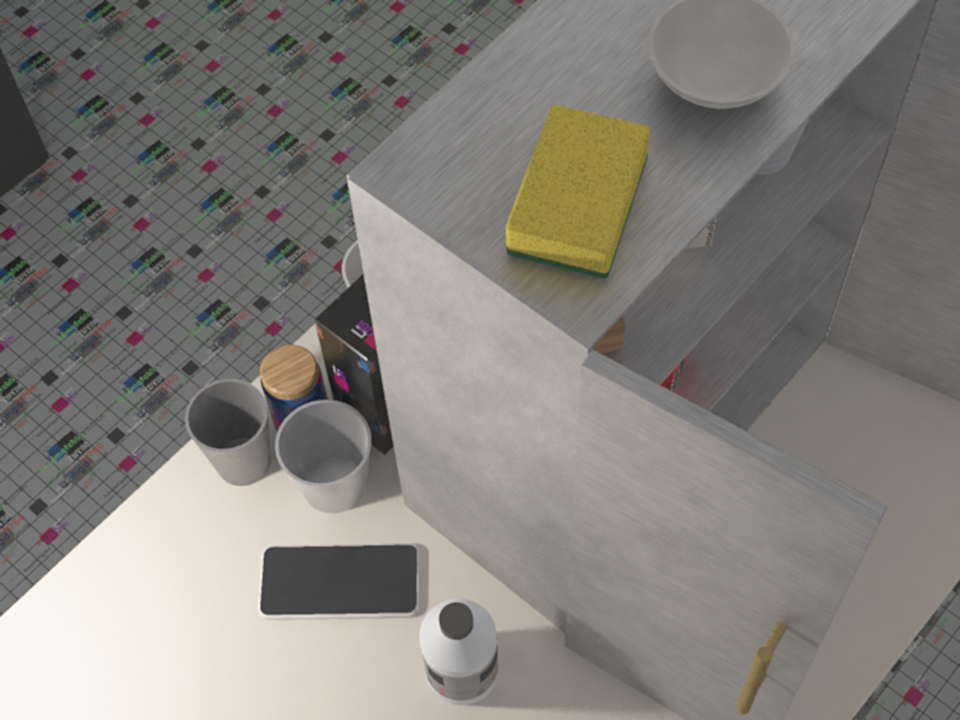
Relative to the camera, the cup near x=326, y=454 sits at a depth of one hundred fifty-four centimetres.
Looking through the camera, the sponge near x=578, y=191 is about one hundred centimetres away.
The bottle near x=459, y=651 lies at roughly one hundred thirty-two centimetres from the camera.
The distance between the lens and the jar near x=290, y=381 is one hundred forty-seven centimetres.
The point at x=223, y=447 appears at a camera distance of one hundred fifty-five centimetres.
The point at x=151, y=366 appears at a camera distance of two hundred sixty-six centimetres.
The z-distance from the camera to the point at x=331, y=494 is one hundred forty-six centimetres.
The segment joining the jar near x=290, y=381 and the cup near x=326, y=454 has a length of ten centimetres.
